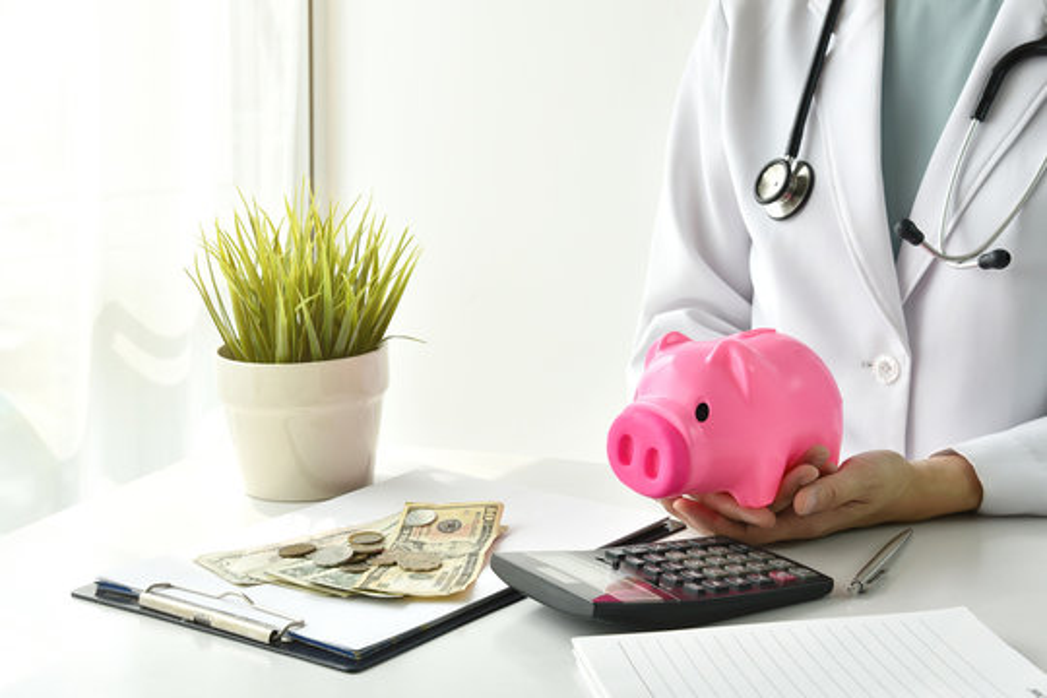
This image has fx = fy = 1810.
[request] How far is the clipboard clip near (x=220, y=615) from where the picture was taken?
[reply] 90.9 centimeters.
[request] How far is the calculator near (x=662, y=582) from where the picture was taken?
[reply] 93.4 centimeters.
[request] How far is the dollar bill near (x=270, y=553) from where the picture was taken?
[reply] 100.0 centimeters.
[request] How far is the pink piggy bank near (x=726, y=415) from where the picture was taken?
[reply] 98.2 centimeters.
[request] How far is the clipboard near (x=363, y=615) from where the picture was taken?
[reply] 91.9 centimeters.
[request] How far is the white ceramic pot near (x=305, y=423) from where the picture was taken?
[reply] 111.5 centimeters.
